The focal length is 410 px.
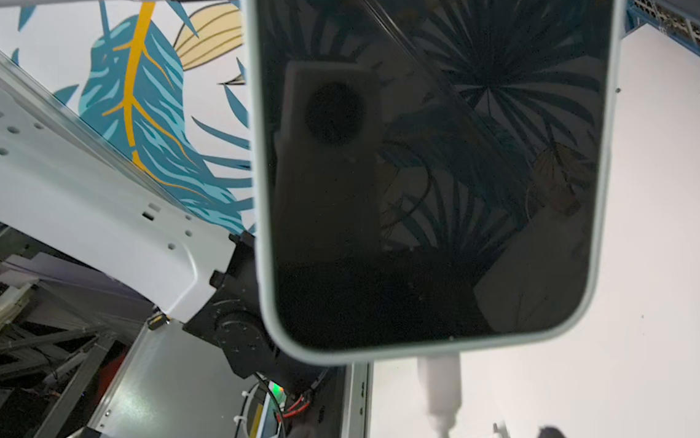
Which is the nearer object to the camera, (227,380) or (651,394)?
(651,394)

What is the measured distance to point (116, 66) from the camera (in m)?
0.626

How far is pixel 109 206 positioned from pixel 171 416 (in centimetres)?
38.7

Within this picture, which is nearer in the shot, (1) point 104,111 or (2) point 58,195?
(2) point 58,195

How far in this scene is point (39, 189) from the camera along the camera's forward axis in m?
0.305

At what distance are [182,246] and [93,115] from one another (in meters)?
0.435

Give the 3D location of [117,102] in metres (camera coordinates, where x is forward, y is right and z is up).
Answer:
(0.656, -0.321, 0.155)

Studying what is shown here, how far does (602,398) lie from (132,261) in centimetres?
33.3

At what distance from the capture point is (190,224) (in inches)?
14.15

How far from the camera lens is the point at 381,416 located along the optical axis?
351 millimetres

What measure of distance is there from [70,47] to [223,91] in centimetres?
19.3

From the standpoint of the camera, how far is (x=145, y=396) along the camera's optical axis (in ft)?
2.302

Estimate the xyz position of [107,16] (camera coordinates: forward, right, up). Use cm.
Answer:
(59.0, -30.0, 24.1)

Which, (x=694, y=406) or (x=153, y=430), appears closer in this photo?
(x=694, y=406)

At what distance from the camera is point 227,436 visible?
0.488 m

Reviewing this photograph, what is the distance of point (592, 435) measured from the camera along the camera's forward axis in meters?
0.223

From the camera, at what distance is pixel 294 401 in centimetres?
42.3

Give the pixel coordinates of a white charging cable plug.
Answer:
(439,386)
